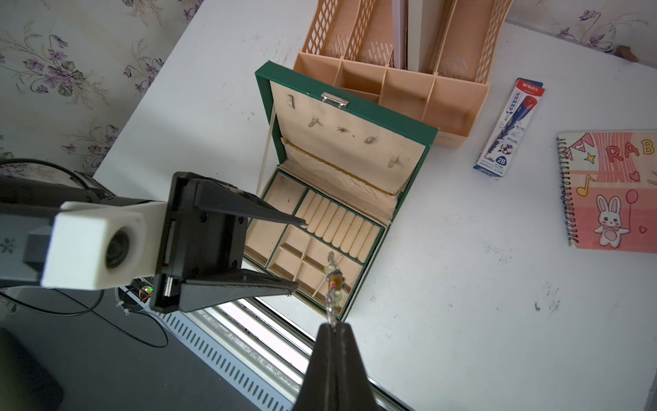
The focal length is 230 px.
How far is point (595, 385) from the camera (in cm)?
35.1
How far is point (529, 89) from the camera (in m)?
0.427
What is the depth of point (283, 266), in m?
0.401
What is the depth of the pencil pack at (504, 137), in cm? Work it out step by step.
True span ≈ 19.3 cm
Endpoints: (487, 174), (533, 80)
Apparent span = sqrt((533 - 487)^2 + (174 - 80)^2) = 105 px
Distance from the camera = focal length * true span / apparent span = 230 * 19.3 / 105 = 42.3 cm
